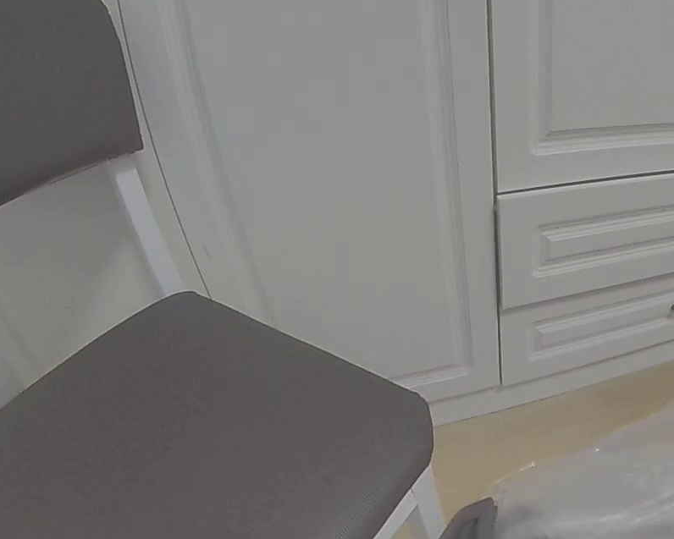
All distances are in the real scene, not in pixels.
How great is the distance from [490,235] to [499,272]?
0.062 meters

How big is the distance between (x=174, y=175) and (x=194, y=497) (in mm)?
380

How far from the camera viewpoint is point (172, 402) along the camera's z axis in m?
0.354

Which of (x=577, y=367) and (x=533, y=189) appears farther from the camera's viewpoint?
(x=577, y=367)

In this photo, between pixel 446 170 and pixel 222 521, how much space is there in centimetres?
44.2

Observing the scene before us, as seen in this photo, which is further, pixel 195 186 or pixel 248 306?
pixel 248 306

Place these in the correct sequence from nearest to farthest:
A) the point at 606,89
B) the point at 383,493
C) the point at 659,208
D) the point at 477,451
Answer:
the point at 383,493 < the point at 606,89 < the point at 659,208 < the point at 477,451

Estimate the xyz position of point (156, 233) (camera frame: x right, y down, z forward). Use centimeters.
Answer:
(-20.8, -4.1, 51.6)

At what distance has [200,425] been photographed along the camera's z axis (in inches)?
12.80

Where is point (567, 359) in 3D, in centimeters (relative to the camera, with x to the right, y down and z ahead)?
(40.1, 16.3, 69.5)

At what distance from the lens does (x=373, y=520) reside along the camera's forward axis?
23.5cm

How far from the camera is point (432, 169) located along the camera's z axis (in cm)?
53.1

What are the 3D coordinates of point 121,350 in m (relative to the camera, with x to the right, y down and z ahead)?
(-0.215, 0.076, 0.435)

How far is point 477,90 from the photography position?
47.8cm

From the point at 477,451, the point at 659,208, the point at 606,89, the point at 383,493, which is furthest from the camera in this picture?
the point at 477,451

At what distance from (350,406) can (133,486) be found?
16.1 cm

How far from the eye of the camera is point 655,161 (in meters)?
0.504

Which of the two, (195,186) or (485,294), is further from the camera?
(485,294)

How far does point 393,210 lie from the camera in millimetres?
558

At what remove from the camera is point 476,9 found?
1.421 feet

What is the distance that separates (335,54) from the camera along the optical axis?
46.8 cm

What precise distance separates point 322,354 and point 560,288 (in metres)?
0.420

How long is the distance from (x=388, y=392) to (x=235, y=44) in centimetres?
39.2
